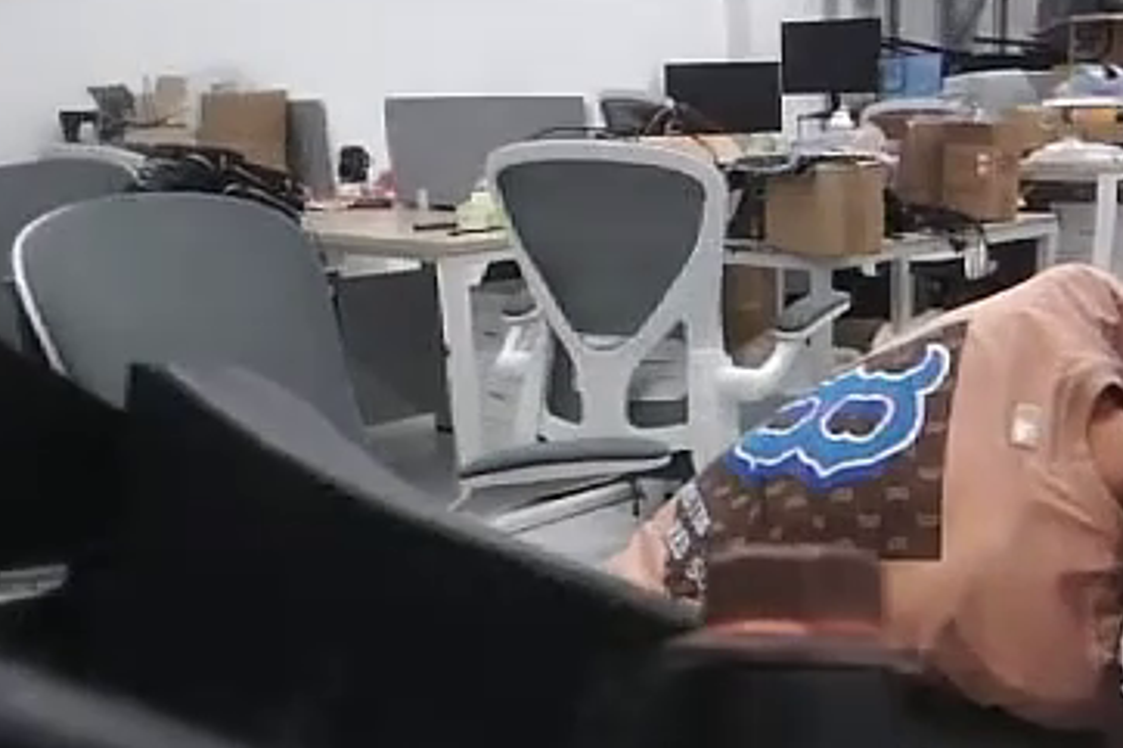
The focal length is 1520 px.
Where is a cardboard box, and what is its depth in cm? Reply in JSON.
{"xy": [826, 212], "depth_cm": 349.3}
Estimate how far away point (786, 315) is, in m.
3.391
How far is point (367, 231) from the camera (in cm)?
408.1
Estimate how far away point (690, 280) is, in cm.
278.8
